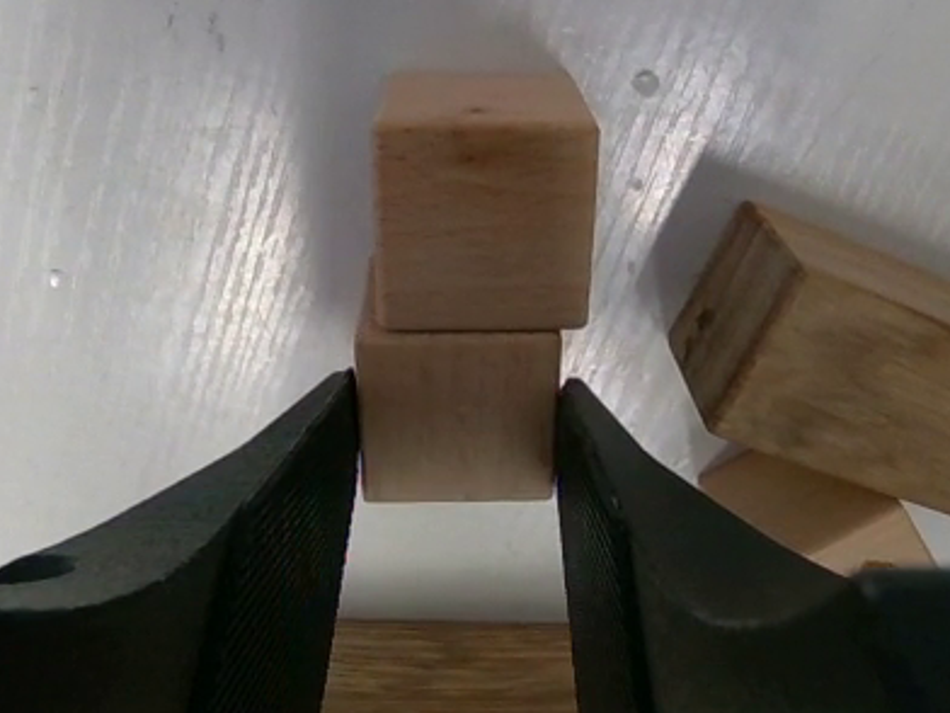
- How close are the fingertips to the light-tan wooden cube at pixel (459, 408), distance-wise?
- 0.8 centimeters.
